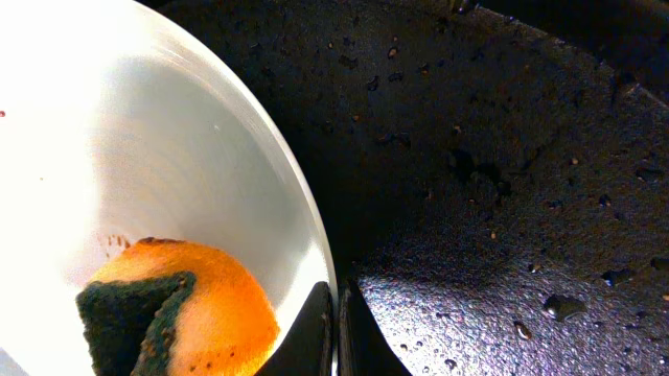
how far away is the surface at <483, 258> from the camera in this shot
The z-distance from the camera to the surface at <483, 258> is 91 mm.
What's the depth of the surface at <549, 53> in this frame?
From the viewpoint of this photo, the surface at <549, 53> is 78 mm away.
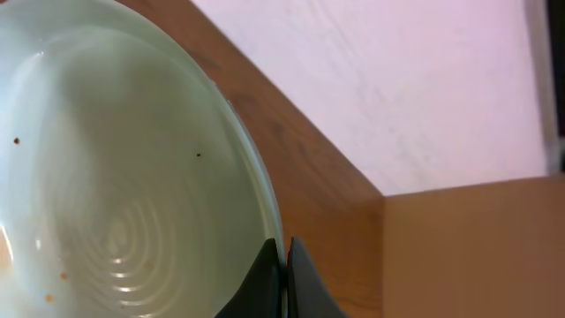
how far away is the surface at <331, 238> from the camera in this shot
The z-distance from the camera to the surface at <331, 238> is 565 mm.
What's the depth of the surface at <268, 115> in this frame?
From the viewpoint of this photo, the surface at <268, 115> is 497 mm away.
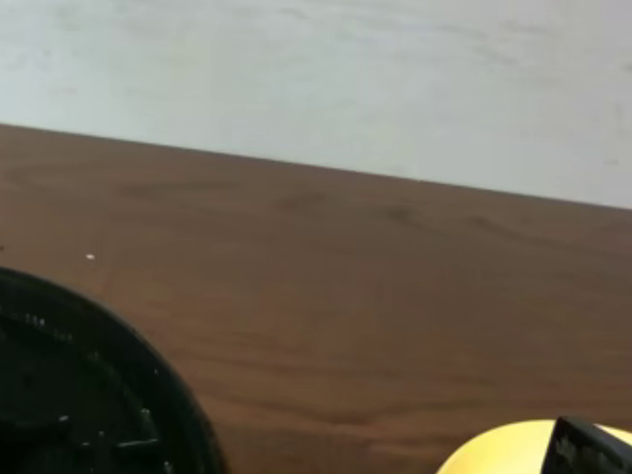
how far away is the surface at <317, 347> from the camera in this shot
The z-distance from the camera to the surface at <317, 347> is 386 mm.
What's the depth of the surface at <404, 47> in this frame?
From the viewpoint of this photo, the surface at <404, 47> is 574 mm away.
